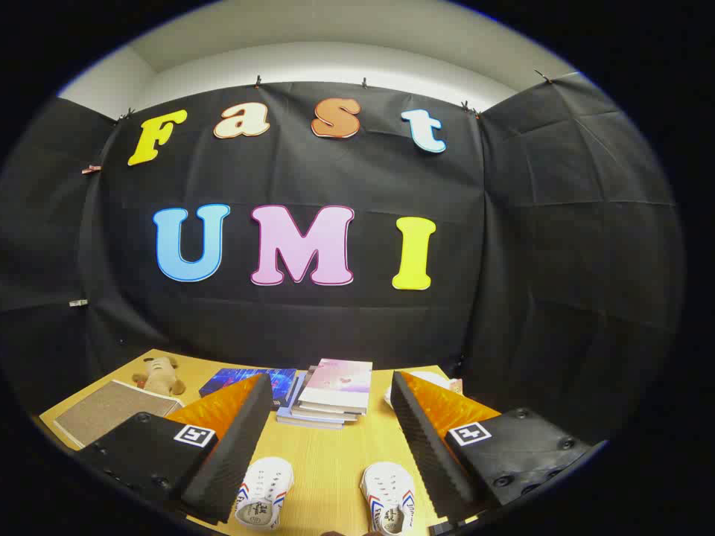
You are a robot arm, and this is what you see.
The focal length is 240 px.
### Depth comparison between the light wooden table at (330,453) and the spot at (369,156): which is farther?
The spot at (369,156)

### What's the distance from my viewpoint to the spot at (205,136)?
741 mm

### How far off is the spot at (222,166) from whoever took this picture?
763 mm

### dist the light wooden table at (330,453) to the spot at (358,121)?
1243 mm

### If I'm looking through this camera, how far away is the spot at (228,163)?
766 mm

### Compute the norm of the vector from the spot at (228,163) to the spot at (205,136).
233 mm

